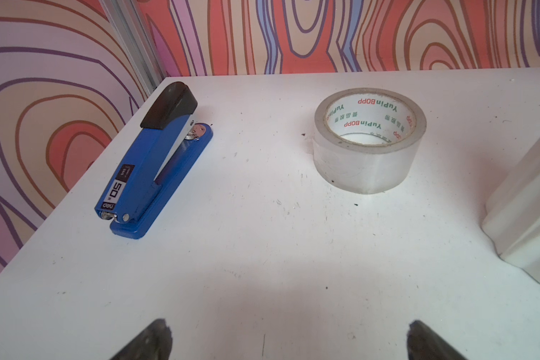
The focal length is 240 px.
In gripper-forward terms, how far away is the stapler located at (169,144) from the tips?
=> about 170 mm
Gripper vs the stapler in the camera picture: move up or move down to point straight at it?
=> up
The stapler is to the right of the end effector, true?
=> no
